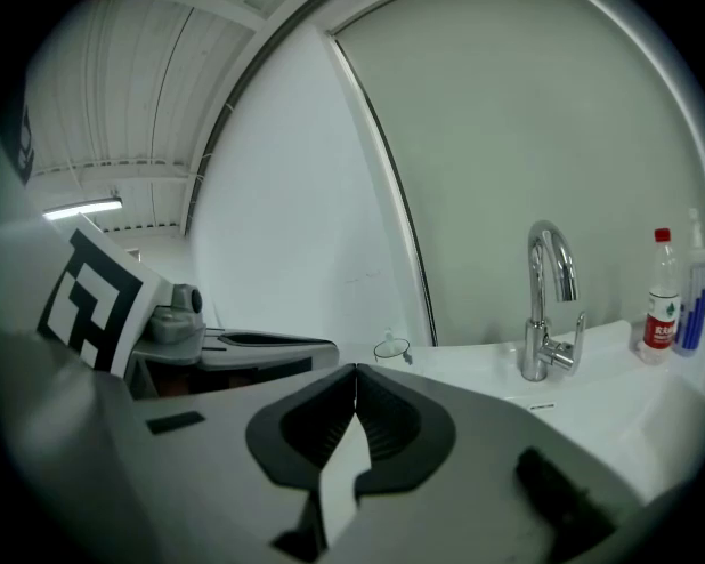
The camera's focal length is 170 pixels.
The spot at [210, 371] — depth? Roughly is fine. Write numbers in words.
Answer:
Sixty-four millimetres
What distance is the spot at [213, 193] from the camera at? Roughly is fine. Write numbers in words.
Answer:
One thousand one hundred ninety-eight millimetres
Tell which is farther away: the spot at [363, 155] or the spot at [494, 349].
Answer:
The spot at [363, 155]
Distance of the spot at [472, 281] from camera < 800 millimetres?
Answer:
Yes
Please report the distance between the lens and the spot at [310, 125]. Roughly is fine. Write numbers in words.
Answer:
Four hundred sixty-nine millimetres
